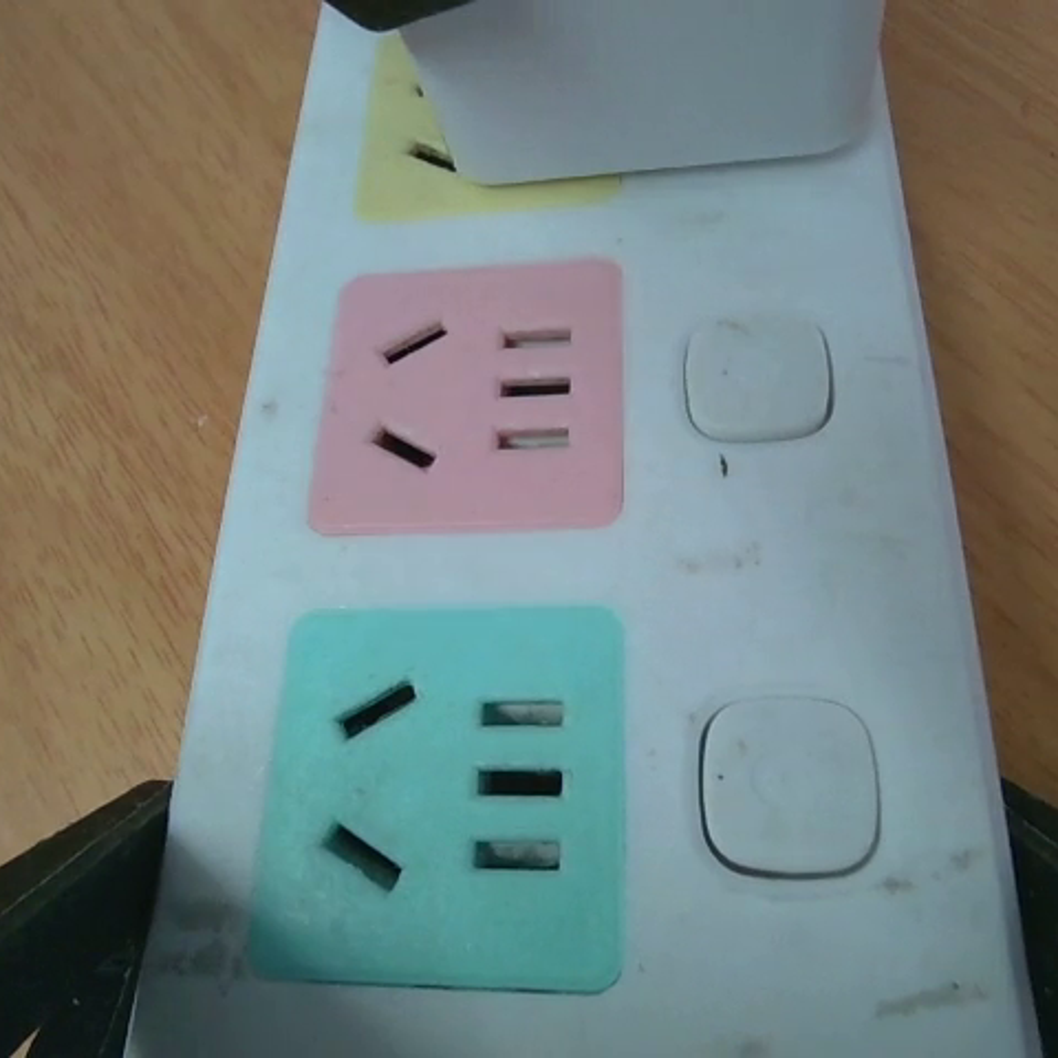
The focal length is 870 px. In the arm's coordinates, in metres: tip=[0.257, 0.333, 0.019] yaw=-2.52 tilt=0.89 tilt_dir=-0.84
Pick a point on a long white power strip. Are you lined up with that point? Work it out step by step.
Long white power strip: pixel (585, 750)
Where the gripper would land, going straight down: (568, 829)
Error right in the picture ≈ 0.004 m
Error up in the picture ≈ 0.004 m
Picture right, in the arm's axes = (cos(yaw), sin(yaw)) = (cos(-2.52), sin(-2.52)) = (-0.813, -0.582)
Picture up, in the arm's axes = (-sin(yaw), cos(yaw)) = (0.582, -0.813)
Move = error right × picture right + error up × picture up = 0.004 × (-0.813, -0.582) + 0.004 × (0.582, -0.813) = (-0.001, -0.006) m
Goal = tip + move = (0.257, 0.333) + (-0.001, -0.006) = (0.256, 0.327) m
Distance to move = √((-0.001)² + (-0.006)²) = 0.006 m
Lined up (within 0.02 m)? 0.006 < 0.02, so yes
